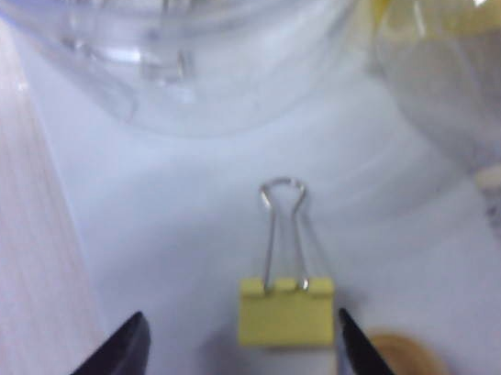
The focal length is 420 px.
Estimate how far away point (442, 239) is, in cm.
13.0
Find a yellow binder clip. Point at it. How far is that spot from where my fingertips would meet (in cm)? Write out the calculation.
Where the fingertips would meet: at (246, 315), depth ~ 9.6 cm
Yellow binder clip: at (286, 311), depth ~ 11.2 cm
Forward = object depth - fingertip depth = 11.2 - 9.6 = 1.6 cm
Right of the fingertips ~ 0.9 cm
Down from the fingertips ~ 0.5 cm
Total distance = sqrt(forward**2 + right**2 + down**2) = sqrt(1.6**2 + 0.9**2 + 0.5**2) = 1.9 cm
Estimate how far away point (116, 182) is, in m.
0.128
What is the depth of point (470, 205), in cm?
13.3
